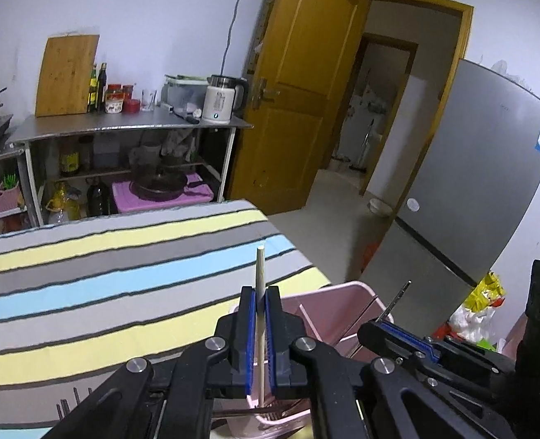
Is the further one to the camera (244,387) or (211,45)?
(211,45)

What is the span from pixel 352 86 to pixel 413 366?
141.83 inches

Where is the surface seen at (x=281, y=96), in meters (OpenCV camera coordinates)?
(0.071, -0.741, 1.401)

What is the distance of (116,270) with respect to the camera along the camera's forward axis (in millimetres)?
335

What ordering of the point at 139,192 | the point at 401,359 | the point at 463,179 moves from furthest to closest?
the point at 139,192 > the point at 463,179 > the point at 401,359

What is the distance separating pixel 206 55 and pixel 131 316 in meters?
1.550

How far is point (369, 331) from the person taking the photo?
0.149m

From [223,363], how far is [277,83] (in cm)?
151.4

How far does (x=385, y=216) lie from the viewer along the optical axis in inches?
100.58

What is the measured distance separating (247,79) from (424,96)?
1.930 m

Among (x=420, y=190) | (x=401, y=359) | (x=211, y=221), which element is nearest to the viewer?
(x=401, y=359)

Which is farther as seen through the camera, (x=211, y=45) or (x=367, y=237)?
(x=367, y=237)

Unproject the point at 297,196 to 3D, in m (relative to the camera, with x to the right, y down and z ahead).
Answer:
(0.230, -0.192, 2.101)

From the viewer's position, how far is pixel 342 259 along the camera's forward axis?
5.798 feet

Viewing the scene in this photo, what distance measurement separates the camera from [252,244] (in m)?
0.484

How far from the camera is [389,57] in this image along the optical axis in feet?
8.279

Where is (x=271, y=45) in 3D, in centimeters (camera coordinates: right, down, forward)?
(1.5, -94.9, 114.8)

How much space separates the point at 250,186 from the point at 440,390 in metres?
1.634

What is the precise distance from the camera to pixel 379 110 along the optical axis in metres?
3.470

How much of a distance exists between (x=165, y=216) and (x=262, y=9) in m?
1.634

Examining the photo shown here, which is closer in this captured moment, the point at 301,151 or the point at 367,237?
the point at 301,151

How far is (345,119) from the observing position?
3300 mm

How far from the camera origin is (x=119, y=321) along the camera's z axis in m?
0.268
